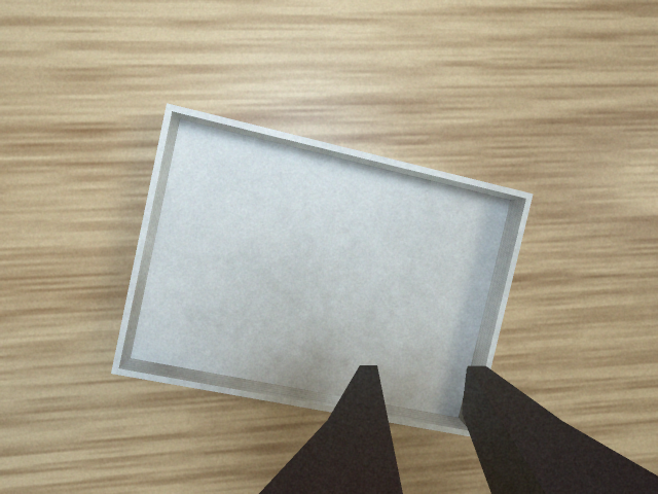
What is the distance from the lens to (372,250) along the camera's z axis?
8.92 inches

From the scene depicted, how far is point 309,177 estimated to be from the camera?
22.1 cm

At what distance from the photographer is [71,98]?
210 millimetres

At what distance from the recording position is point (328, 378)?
0.228 meters

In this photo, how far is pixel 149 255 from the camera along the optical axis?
21.2 centimetres

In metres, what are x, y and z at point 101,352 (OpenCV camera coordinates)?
(-0.117, 0.054, 0.219)

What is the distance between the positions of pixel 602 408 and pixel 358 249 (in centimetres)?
17.3

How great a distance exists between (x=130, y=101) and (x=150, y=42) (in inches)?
1.21

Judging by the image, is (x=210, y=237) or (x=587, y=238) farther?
(x=587, y=238)

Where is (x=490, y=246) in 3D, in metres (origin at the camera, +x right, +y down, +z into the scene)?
(0.088, 0.000, 0.233)

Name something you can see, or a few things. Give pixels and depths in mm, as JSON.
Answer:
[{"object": "tray", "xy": [315, 272], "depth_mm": 224}]

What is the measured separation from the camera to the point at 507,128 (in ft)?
0.764

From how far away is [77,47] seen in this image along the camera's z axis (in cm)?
20.9

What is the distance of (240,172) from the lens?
0.712 feet

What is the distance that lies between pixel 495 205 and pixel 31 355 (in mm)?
253

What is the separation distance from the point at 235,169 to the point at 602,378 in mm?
239
